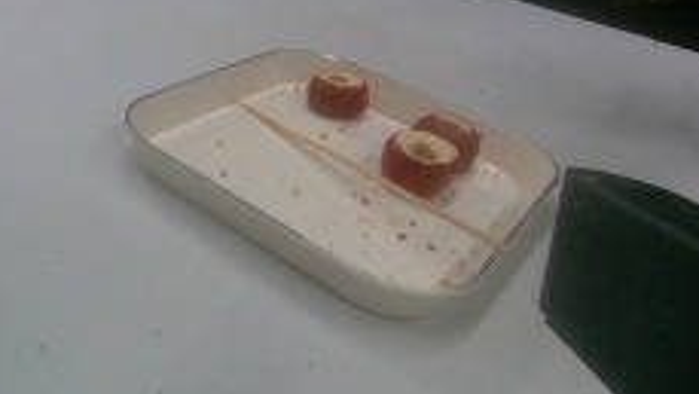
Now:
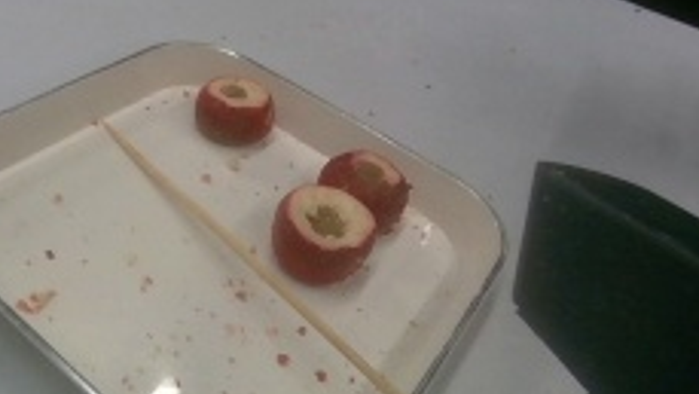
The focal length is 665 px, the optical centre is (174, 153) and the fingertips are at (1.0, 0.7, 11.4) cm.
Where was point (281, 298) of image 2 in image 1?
[397, 200]
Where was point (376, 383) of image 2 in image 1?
[476, 236]
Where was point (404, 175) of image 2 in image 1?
[475, 128]
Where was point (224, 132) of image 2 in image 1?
[332, 108]
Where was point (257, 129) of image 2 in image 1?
[358, 105]
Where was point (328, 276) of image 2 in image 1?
[428, 188]
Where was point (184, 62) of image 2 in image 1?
[293, 65]
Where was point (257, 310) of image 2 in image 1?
[378, 210]
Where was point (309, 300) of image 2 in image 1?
[419, 200]
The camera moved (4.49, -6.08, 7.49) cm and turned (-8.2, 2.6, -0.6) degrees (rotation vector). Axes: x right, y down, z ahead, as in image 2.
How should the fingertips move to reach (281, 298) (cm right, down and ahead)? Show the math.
Same point in image 1: (397, 200)
Lens distortion: small
Corrected for the turn = (397, 200) rotated by (8.2, -2.6, 0.6) degrees = (364, 107)
Disparity in y = 107 - 298 = -191 px
Pixels from centre = 107 - 153 = -46 px
Depth = (focal length · move down - pixels from centre · move ahead) / disparity = (665 · (-6.08) - (-46) · 7.49) / (-191) = (-4043.2 - (-344.54)) / (-191) = -3698.66 / (-191) = 19.4 cm
Right of the camera = (x - centre x) · depth / focal length = (281 - 174) · 19.4 / 665 = 3.1 cm
Down from the camera = (y - centre y) · depth / focal length = (298 - 153) · 19.4 / 665 = 4.2 cm
Offset = (right, down, depth) - fingertips = (3.1, 4.2, 19.4) - (1.0, 0.7, 11.4) = (2.1, 3.5, 8.0) cm
Is that point where the fingertips would close? no
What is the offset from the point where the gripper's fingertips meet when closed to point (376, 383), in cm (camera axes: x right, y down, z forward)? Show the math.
Same point in image 1: (476, 236)
Lens distortion: small
Corrected for the turn = (476, 236) rotated by (8.2, -2.6, 0.6) degrees = (438, 143)
Disparity in y = 143 - 383 = -240 px
Pixels from centre = 143 - 153 = -10 px
Depth = (focal length · move down - pixels from centre · move ahead) / disparity = (665 · (-6.08) - (-10) · 7.49) / (-240) = (-4043.2 - (-74.9)) / (-240) = -3968.3 / (-240) = 16.5 cm
Right of the camera = (x - centre x) · depth / focal length = (376 - 174) · 16.5 / 665 = 5.0 cm
Down from the camera = (y - centre y) · depth / focal length = (383 - 153) · 16.5 / 665 = 5.7 cm
Offset = (right, down, depth) - fingertips = (5.0, 5.7, 16.5) - (1.0, 0.7, 11.4) = (4.0, 5.0, 5.1) cm
Is that point where the fingertips would close? no
